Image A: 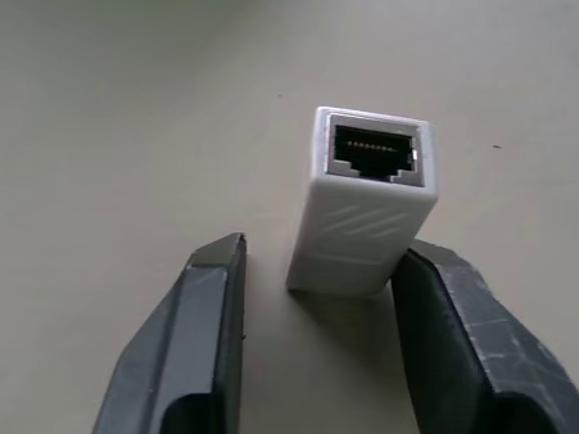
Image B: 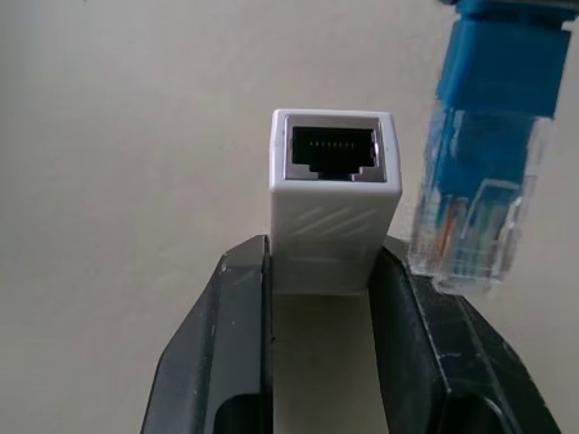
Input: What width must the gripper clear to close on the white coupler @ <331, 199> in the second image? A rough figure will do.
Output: 19 millimeters
